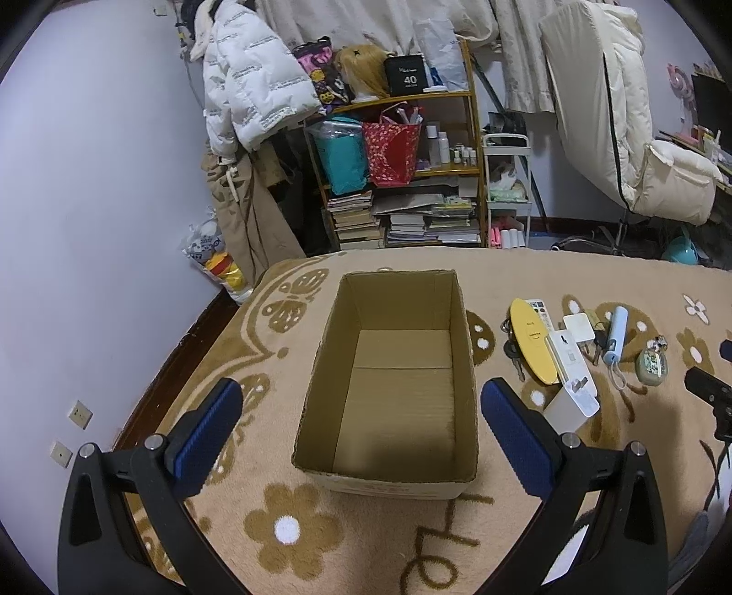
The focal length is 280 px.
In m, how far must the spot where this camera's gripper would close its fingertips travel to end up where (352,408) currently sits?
0.228

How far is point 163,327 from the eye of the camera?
101.6cm

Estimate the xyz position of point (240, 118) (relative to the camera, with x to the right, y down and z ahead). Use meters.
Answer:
(-0.384, -0.572, 0.698)

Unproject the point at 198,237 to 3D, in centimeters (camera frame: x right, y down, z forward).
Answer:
(-72.9, -27.7, 109.0)

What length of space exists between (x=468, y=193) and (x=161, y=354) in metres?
1.532

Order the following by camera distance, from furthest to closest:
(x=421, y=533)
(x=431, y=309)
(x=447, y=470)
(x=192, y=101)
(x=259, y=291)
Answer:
(x=192, y=101) → (x=259, y=291) → (x=431, y=309) → (x=447, y=470) → (x=421, y=533)

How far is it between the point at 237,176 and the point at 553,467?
120.0cm

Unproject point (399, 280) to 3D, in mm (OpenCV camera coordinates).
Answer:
(48, -24, 359)

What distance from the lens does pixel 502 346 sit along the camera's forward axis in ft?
1.196

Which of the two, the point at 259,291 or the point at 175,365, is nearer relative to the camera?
the point at 259,291

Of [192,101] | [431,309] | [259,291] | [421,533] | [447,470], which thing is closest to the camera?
[421,533]

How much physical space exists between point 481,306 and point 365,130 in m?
0.809

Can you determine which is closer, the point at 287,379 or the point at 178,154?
the point at 287,379

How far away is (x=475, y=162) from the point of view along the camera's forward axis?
3.266 ft

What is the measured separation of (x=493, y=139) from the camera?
0.871 m

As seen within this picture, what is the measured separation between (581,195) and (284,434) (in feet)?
5.458

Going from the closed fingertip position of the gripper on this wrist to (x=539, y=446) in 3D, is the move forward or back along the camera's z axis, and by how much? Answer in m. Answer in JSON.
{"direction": "back", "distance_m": 0.069}

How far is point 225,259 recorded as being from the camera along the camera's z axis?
1.144 metres

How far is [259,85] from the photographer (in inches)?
24.87

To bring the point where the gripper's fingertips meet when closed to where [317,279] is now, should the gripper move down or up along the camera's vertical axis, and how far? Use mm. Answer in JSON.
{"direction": "up", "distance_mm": 78}

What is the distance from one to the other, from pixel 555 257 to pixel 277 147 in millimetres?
1149

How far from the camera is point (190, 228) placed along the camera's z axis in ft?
3.675

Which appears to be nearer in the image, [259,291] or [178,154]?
[259,291]

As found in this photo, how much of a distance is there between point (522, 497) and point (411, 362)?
23.2cm

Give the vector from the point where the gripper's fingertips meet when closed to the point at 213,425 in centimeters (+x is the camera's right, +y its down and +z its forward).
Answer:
(-4.9, 0.7, -5.3)

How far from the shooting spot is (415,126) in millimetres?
866

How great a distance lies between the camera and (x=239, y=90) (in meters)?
0.624
